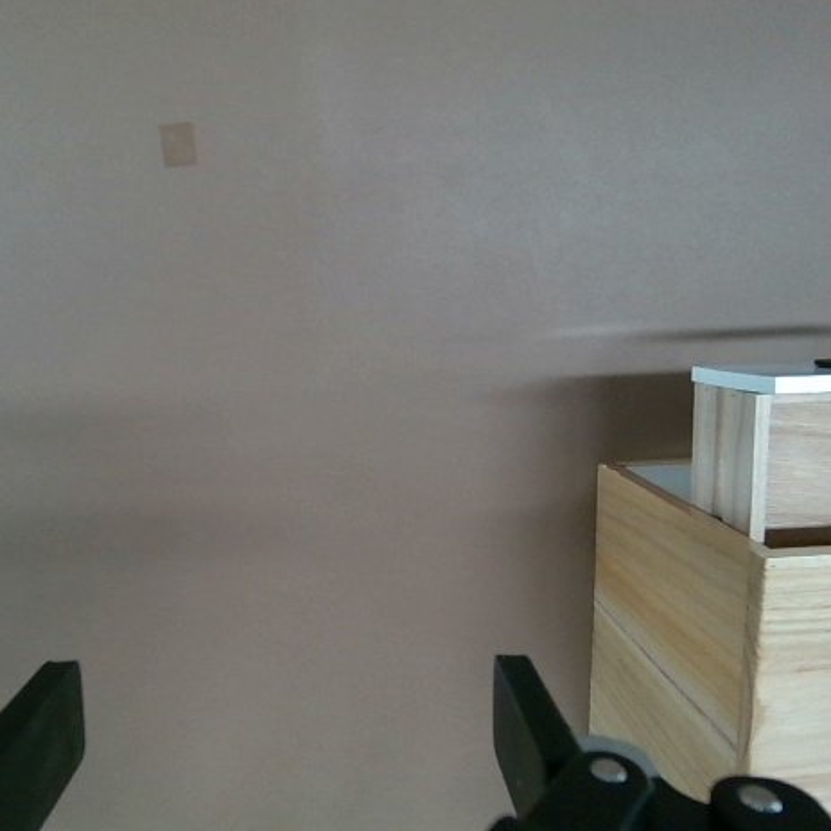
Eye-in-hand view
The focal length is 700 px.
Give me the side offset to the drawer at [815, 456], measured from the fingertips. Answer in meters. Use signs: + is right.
0.267

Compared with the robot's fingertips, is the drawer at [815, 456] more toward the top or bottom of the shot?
top

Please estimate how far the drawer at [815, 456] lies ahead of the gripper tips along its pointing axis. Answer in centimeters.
20.8

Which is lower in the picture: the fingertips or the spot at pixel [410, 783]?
the spot at pixel [410, 783]

